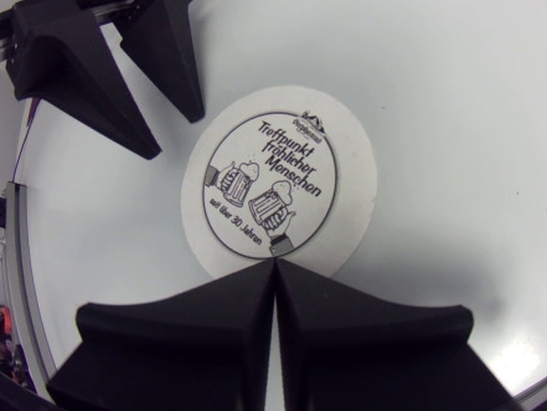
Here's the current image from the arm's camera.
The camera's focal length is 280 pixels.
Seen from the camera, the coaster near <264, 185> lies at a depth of 12.7 cm.
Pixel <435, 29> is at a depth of 10.0 cm.
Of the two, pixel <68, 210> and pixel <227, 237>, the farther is pixel <68, 210>.
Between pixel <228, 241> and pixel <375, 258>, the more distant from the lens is pixel <228, 241>.
